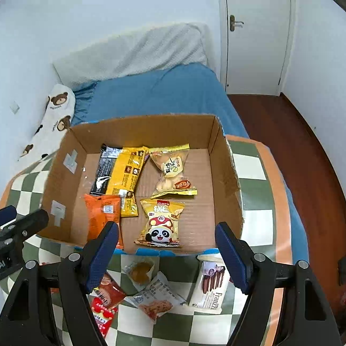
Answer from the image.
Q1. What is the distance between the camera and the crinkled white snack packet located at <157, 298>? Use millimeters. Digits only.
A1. 242

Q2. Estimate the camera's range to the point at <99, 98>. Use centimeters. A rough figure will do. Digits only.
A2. 115

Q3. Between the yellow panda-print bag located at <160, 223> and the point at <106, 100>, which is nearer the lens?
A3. yellow panda-print bag located at <160, 223>

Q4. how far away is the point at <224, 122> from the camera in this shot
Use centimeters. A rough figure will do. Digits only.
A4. 85

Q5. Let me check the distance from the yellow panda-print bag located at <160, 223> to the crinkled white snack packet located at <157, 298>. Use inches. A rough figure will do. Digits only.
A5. 6

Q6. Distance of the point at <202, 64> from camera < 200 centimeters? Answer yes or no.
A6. Yes

